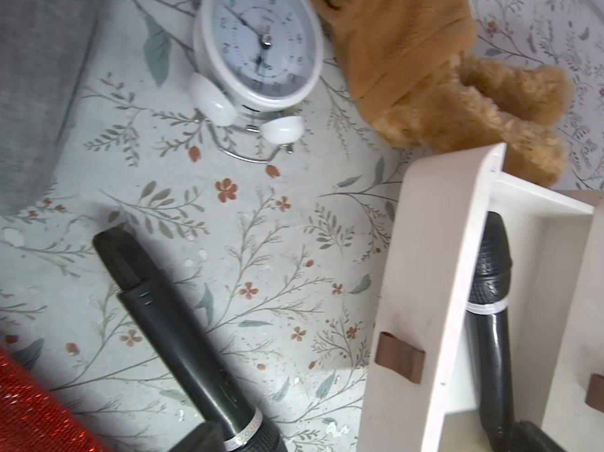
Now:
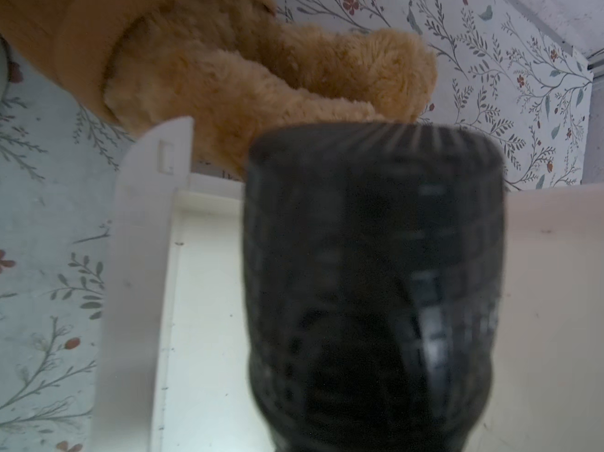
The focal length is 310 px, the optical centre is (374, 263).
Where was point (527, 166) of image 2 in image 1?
[596, 166]
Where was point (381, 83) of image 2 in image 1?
[540, 106]
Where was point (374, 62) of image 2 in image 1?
[538, 91]
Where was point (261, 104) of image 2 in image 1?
[490, 124]
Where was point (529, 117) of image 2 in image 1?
[603, 124]
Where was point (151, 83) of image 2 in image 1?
[423, 103]
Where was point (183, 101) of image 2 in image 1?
[442, 117]
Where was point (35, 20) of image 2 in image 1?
[381, 65]
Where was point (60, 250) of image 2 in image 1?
[312, 200]
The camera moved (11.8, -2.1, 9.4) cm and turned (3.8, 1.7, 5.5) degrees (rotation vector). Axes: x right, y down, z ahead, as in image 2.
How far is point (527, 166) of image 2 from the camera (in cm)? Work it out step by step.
In image 1: (596, 166)
Lens distortion: small, but non-square pixels can throw off triangulation
Depth by eye ≈ 39.8 cm
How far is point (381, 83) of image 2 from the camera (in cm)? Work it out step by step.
In image 1: (540, 106)
Lens distortion: small, but non-square pixels can throw off triangulation
Depth by eye ≈ 18.2 cm
